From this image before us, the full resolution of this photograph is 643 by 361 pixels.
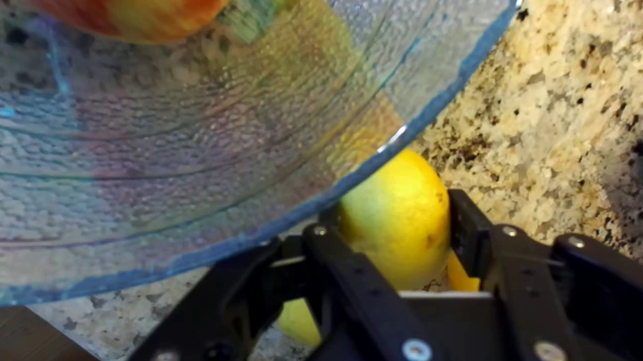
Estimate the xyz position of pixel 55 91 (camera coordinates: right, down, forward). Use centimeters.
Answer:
(-12.0, -4.0, 16.9)

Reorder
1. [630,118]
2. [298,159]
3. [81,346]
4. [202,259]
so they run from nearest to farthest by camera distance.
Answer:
[202,259]
[298,159]
[81,346]
[630,118]

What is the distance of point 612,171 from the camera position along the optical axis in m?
0.277

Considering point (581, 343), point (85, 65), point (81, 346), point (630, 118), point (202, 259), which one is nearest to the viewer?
point (581, 343)

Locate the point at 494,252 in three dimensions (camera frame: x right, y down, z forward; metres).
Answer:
(0.052, 0.022, 0.113)

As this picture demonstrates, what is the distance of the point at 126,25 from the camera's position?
0.373 feet

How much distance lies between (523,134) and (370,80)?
16.4cm

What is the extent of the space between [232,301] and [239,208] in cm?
3.4

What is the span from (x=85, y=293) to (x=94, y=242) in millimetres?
17

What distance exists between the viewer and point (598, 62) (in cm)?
24.6

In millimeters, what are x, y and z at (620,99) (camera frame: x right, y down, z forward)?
(209, -56, 260)

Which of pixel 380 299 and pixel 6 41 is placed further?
pixel 6 41

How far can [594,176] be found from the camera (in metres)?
0.273

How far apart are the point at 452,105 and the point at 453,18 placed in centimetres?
11.4

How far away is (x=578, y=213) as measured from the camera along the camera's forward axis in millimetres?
280

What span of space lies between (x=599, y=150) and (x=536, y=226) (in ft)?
0.230

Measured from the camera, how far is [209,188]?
0.415ft

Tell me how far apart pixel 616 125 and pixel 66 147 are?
33.0 cm

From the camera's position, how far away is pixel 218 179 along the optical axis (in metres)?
0.129

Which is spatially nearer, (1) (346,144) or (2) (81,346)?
(1) (346,144)

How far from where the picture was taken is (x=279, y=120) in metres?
0.143

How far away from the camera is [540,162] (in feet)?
0.845

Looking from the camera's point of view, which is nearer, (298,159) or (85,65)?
(298,159)
